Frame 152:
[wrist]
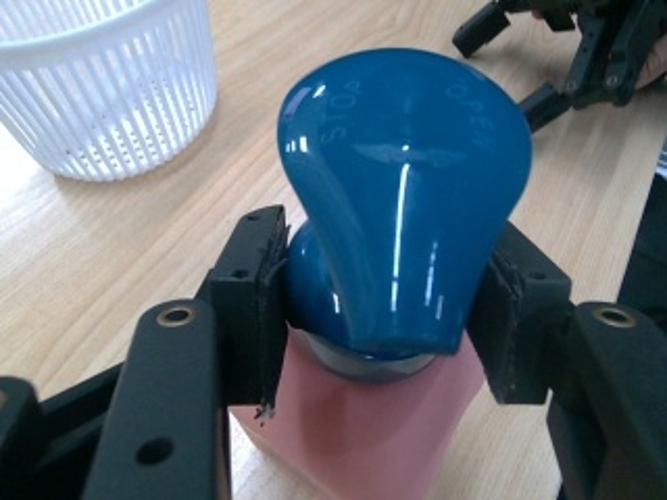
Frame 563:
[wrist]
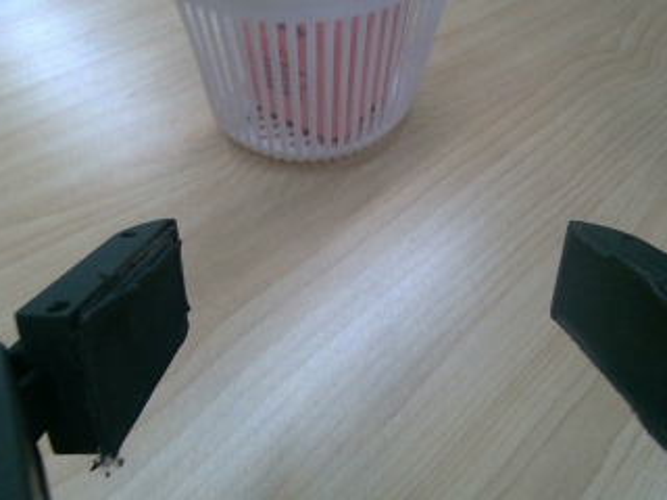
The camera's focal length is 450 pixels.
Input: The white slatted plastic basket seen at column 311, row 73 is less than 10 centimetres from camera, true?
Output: no
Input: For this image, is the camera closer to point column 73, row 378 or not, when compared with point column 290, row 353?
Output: yes
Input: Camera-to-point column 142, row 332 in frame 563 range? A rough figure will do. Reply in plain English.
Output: It's roughly 8 centimetres from the lens.
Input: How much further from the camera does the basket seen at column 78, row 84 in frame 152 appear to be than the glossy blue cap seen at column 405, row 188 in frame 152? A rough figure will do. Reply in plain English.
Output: Roughly 14 centimetres farther from the camera.
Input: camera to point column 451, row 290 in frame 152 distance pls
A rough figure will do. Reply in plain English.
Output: Estimated at 7 centimetres.
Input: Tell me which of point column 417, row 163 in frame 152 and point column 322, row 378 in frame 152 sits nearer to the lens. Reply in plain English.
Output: Point column 417, row 163 in frame 152.
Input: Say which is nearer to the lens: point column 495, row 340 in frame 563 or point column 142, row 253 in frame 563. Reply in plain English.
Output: Point column 142, row 253 in frame 563 sits closer.
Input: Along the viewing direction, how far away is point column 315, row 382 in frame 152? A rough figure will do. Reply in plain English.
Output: I'd say 11 centimetres.
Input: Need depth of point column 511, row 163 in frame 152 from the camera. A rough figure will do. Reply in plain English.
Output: It's about 8 centimetres away.
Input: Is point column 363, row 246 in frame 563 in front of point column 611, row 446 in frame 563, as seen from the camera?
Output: no
